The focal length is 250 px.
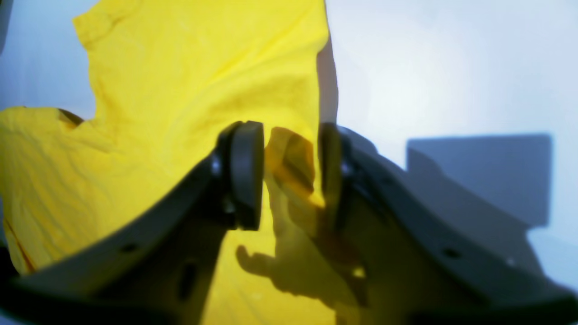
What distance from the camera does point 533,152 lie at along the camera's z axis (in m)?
0.082

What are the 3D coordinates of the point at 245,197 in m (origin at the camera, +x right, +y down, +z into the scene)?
(-0.015, 0.011, 0.083)

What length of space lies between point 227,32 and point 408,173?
0.106 meters

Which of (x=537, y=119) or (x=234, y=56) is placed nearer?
(x=537, y=119)

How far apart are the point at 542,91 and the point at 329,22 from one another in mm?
78

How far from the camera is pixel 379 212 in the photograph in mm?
70

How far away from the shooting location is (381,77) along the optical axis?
0.099 meters

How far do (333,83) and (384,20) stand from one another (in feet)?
0.097

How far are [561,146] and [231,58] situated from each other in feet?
0.430

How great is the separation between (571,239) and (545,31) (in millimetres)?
69

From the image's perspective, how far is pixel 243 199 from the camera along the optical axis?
8.3cm

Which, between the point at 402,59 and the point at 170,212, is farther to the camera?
the point at 402,59

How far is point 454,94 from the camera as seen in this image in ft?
0.292

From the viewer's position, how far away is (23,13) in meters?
0.222

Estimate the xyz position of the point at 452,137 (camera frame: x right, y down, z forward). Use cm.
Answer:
(6.1, -0.9, 9.2)

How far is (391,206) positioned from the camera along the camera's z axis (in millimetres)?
66

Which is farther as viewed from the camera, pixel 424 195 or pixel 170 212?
pixel 424 195

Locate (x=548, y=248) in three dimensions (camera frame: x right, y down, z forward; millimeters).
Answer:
(91, 30, 85)

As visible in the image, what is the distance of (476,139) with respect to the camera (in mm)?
89

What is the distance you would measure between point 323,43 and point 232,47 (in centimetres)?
4.5

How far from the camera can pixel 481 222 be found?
92 mm
